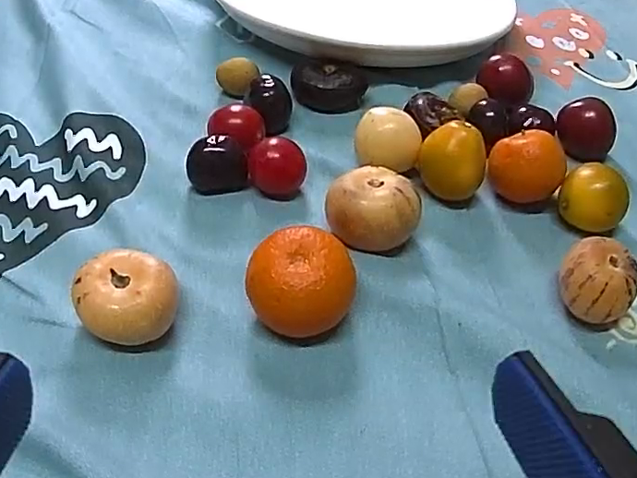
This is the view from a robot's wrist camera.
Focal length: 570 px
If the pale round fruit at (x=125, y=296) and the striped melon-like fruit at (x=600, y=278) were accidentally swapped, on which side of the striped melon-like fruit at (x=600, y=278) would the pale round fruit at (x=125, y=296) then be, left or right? right
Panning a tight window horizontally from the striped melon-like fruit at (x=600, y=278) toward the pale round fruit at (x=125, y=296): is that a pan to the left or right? left
